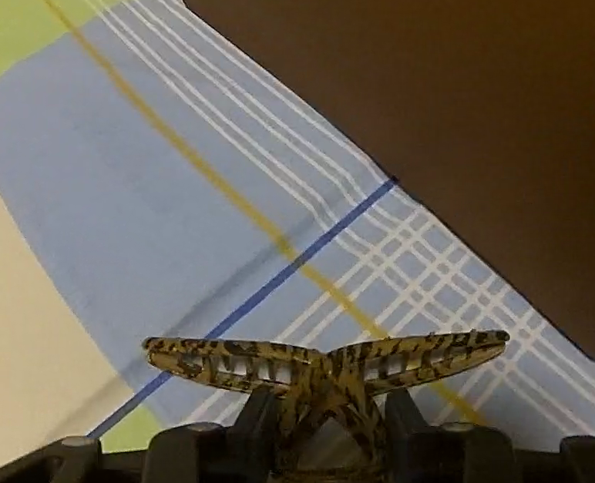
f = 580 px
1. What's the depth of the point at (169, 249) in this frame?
Approx. 19.4 cm.
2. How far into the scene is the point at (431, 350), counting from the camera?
Approx. 15.9 cm.
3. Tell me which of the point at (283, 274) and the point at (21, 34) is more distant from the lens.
The point at (21, 34).
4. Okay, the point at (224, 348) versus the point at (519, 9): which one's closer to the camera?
The point at (519, 9).
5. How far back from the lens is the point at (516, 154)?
Approx. 14.3 cm.
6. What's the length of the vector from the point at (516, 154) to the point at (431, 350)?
Approx. 6.0 cm.
